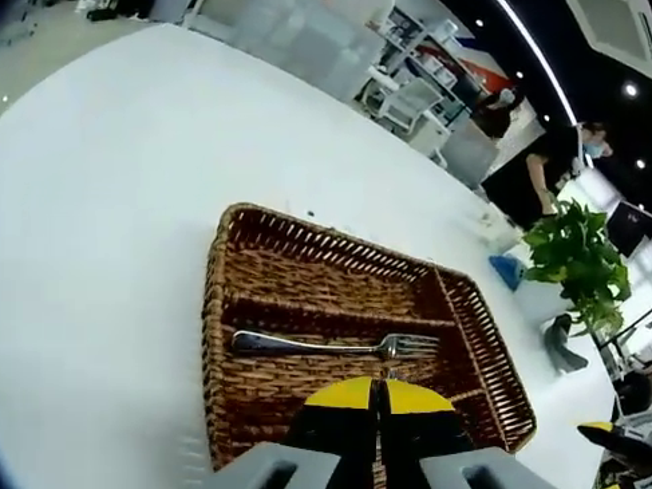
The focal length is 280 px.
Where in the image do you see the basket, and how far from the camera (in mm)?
[218, 336], 142 mm

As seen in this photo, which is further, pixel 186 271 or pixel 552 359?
pixel 552 359

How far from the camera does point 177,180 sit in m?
0.260

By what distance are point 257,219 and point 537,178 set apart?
1.410 metres

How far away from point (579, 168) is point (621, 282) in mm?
970

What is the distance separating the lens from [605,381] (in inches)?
30.54

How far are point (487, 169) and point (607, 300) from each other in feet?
5.883

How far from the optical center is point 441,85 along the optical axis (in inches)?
149.45

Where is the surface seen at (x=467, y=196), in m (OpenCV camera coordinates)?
(0.557, -0.193, 1.007)

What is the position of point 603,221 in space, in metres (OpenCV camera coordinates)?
(0.708, -0.059, 0.466)

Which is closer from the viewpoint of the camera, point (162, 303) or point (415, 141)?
point (162, 303)

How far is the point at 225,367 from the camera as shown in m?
0.173

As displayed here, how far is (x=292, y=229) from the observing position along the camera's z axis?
24.8 centimetres

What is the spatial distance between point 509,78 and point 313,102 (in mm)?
5232

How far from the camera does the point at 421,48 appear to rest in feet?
11.495

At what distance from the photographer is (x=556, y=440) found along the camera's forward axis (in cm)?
29.7

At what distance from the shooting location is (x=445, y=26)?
3.098m

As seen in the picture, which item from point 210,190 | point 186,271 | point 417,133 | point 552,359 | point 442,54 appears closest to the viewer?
point 186,271
